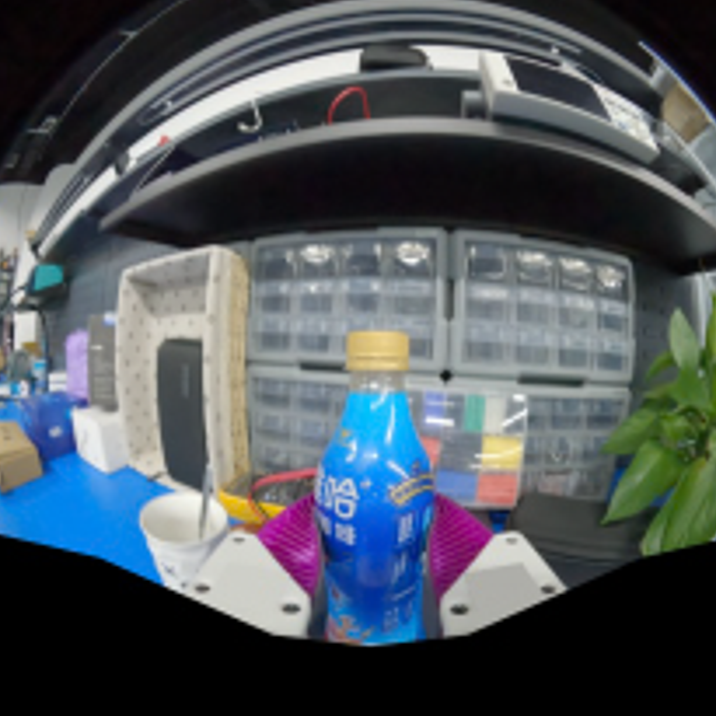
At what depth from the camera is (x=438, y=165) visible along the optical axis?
284 mm

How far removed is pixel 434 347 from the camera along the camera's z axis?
1.171ft

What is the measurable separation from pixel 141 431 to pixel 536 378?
0.645m

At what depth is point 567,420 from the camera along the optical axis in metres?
0.323

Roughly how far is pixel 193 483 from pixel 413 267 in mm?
429

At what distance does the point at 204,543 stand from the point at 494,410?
0.998ft

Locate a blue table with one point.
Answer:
(85, 511)

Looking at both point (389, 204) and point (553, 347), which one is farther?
point (389, 204)

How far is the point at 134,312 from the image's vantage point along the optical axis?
426 mm

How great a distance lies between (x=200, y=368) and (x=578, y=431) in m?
0.499

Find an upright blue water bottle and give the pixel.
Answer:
[375,494]

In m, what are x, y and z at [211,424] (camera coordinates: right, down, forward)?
(-0.184, 0.081, 0.344)

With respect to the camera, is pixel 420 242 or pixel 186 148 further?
pixel 186 148

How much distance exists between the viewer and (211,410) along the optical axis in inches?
13.50

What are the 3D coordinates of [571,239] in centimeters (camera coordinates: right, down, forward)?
(38.3, -22.1, 42.1)

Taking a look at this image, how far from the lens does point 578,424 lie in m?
0.319

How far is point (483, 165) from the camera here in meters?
0.264

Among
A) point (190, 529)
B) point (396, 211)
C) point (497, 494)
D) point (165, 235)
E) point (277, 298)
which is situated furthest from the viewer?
point (165, 235)

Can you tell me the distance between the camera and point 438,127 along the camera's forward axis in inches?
8.50
